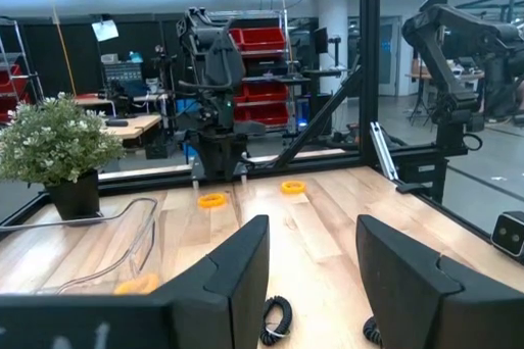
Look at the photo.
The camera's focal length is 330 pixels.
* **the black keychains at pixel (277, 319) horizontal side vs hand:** Left.
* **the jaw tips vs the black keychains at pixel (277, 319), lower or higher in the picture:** Higher.
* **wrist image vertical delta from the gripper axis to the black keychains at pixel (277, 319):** 203 mm down.
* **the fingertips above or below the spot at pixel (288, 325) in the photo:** Above.
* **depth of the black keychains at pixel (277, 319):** 342 mm.
